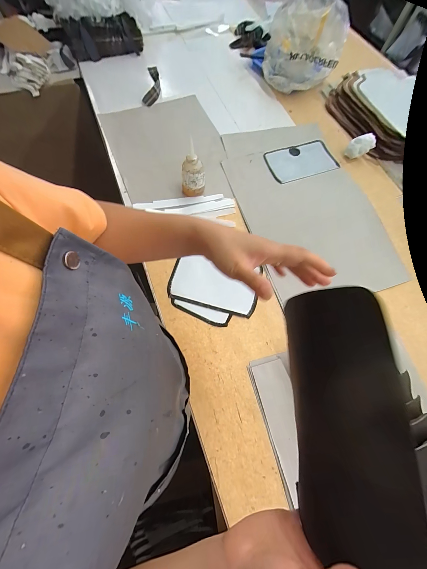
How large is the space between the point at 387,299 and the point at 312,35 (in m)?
0.850

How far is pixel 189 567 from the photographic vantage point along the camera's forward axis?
0.211 metres

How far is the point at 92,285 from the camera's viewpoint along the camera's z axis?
196mm

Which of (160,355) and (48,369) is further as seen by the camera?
(160,355)

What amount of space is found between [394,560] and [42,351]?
0.286 m

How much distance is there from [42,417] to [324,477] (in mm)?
244

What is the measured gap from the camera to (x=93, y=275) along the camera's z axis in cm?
20.4

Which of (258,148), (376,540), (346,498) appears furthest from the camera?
(258,148)

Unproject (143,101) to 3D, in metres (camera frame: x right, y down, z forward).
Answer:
(-0.247, -0.652, 0.795)

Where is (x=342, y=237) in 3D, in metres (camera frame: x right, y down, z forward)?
(0.337, -0.122, 0.576)

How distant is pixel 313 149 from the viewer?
0.716 m

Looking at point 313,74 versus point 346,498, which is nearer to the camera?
point 346,498

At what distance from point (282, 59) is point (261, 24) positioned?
251 millimetres

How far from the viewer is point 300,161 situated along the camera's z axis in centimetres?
70.1

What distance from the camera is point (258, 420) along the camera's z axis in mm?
474

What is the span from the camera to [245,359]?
0.517 meters

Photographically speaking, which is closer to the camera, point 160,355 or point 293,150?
point 160,355

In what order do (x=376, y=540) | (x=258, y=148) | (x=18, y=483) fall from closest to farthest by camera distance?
1. (x=18, y=483)
2. (x=376, y=540)
3. (x=258, y=148)

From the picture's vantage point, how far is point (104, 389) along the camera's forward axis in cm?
17.5

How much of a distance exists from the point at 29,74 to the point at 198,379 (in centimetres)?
123.4

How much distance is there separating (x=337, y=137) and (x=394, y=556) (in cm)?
92.1

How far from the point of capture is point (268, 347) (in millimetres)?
528

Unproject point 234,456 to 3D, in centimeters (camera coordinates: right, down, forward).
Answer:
(4.3, 33.8, 45.1)
